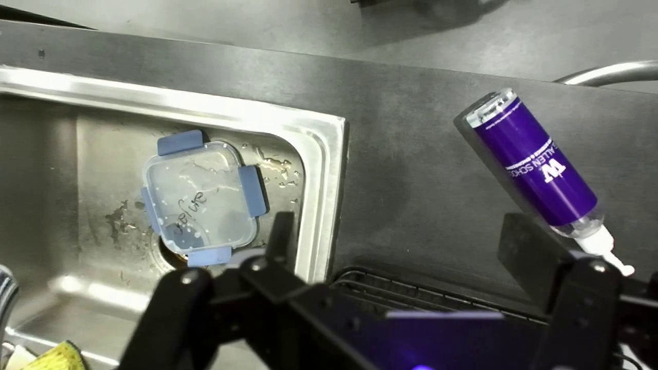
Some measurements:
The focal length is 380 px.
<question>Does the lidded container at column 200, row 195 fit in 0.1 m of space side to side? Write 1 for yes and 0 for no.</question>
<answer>0</answer>
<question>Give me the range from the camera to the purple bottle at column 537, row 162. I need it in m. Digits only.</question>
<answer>0.340</answer>
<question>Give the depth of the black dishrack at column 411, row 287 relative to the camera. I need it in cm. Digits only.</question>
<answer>38.8</answer>
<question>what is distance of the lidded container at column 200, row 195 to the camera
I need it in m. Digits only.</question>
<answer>0.595</answer>
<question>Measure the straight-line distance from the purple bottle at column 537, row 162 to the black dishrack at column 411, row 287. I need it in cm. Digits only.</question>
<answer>17.0</answer>
